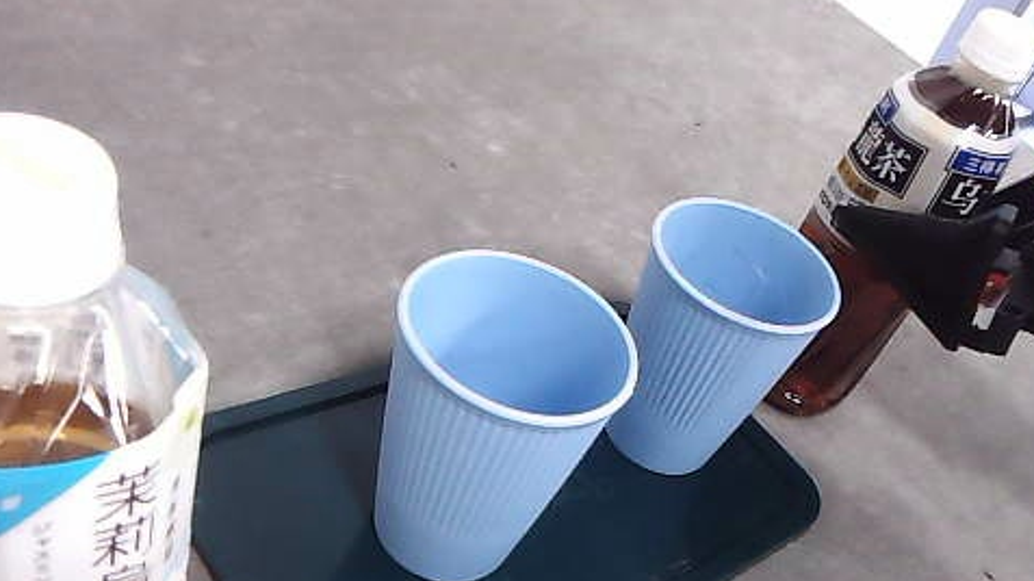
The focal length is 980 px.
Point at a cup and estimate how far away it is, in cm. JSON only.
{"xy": [712, 365], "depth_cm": 40.2}
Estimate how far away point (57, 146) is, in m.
0.162
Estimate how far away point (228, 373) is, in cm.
41.9
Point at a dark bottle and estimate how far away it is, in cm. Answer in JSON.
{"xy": [933, 148], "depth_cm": 41.6}
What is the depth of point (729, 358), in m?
0.399
